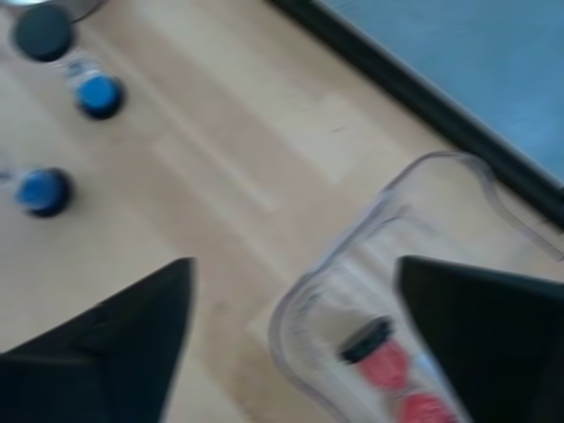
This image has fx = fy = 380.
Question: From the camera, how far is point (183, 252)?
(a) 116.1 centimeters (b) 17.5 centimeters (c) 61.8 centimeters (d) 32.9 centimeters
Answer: (d)

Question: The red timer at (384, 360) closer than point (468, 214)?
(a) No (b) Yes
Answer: (b)

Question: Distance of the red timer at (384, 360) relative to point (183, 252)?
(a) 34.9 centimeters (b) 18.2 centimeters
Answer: (b)

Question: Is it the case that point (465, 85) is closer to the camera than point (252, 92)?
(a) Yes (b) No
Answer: (b)

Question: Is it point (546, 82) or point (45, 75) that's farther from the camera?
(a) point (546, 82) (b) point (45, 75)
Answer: (a)

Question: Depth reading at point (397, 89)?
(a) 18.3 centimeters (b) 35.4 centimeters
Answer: (b)

